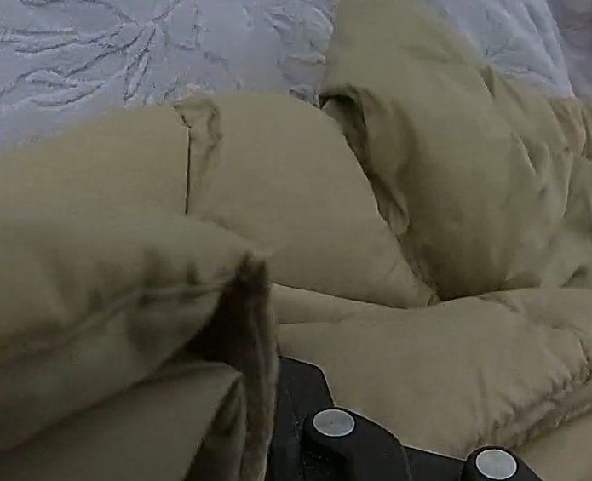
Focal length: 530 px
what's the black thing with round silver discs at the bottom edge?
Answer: part of the gripper
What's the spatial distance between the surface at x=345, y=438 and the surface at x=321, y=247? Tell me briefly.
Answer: As the crow flies, the surface at x=345, y=438 to the surface at x=321, y=247 is 0.083 metres.
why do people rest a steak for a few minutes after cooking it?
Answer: resting helps the meat hold on to its juices when you cut it.
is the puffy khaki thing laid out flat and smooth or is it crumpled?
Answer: it's crumpled, with lots of folds and bulges.
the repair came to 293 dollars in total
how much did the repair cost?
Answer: 293 dollars
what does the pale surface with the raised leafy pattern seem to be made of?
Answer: soft plush fabric
